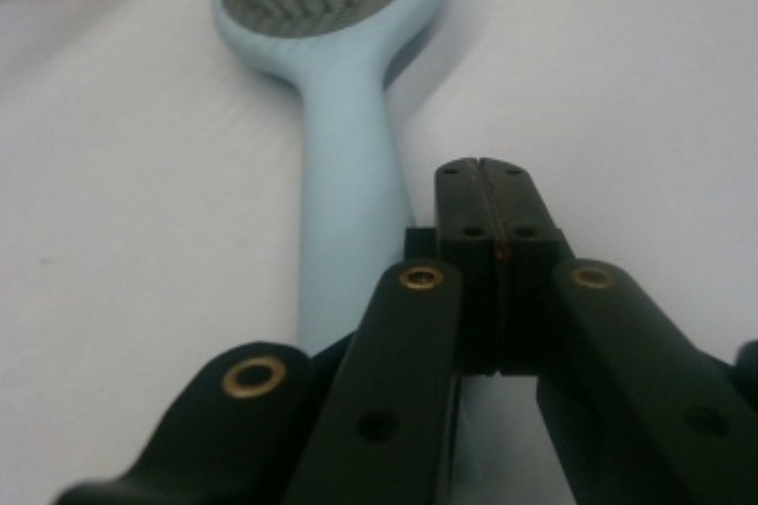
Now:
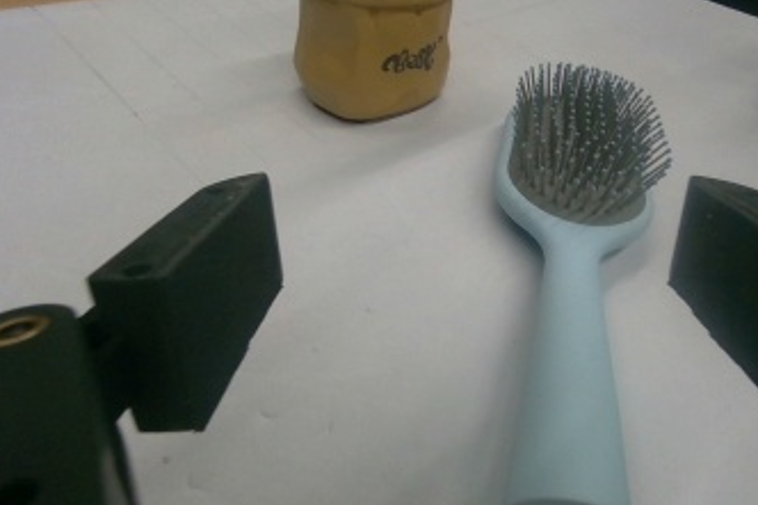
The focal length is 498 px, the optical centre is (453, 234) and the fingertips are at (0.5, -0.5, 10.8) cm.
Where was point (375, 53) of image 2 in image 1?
out of view
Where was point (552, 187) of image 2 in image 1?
out of view
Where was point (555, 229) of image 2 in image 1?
[296, 54]
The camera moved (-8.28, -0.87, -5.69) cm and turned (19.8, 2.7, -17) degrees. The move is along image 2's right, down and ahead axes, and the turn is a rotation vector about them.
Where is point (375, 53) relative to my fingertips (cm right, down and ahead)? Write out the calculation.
In image 1: out of view, so can't triangulate
Estimated depth ≈ 23.6 cm
Right of the camera = (x - centre x) * depth / focal length = (375 - 453) * 23.6 / 498 = -3.7 cm
Down from the camera = (y - centre y) * depth / focal length = (53 - 234) * 23.6 / 498 = -8.6 cm
From the fingertips = (right, down, depth) - fingertips = (-3.7, -8.6, 23.6) - (0.5, -0.5, 10.8) = (-4.2, -8.1, 12.8) cm
Between the fingers? no
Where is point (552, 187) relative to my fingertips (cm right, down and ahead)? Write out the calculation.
In image 1: out of view, so can't triangulate
Estimated depth ≈ 20.0 cm
Right of the camera = (x - centre x) * depth / focal length = (552 - 453) * 20.0 / 498 = 4.0 cm
Down from the camera = (y - centre y) * depth / focal length = (187 - 234) * 20.0 / 498 = -1.9 cm
From the fingertips = (right, down, depth) - fingertips = (4.0, -1.9, 20.0) - (0.5, -0.5, 10.8) = (3.5, -1.4, 9.2) cm
Between the fingers? no
